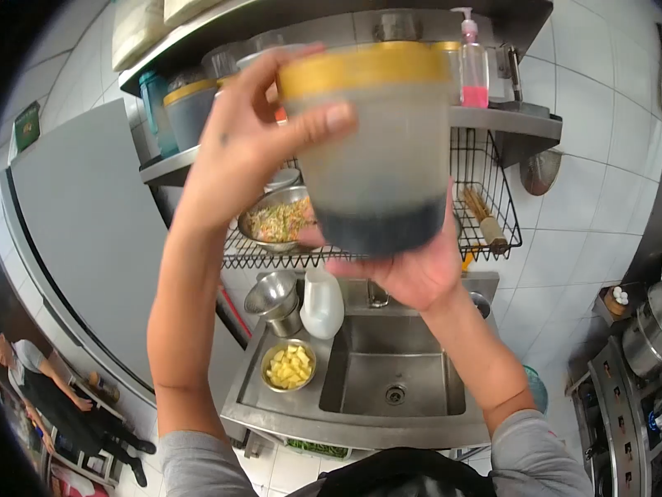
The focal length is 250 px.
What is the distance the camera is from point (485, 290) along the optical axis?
814mm

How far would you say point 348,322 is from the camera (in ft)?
3.453

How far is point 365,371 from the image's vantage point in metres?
1.059

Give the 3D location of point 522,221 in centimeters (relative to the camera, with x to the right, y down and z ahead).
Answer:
(64.0, -10.0, 67.3)

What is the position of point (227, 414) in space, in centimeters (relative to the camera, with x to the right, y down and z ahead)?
(-35.7, 52.8, 65.0)

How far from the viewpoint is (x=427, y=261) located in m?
0.251

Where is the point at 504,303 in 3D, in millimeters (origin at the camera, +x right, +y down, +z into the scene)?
(737, 228, 881)

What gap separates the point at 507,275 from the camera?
811mm

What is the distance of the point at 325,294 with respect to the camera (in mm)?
827

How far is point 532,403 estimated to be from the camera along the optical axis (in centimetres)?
23.8

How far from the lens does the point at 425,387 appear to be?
89.9cm

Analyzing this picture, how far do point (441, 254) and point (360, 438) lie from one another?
62.4cm

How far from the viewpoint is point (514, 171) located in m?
0.612
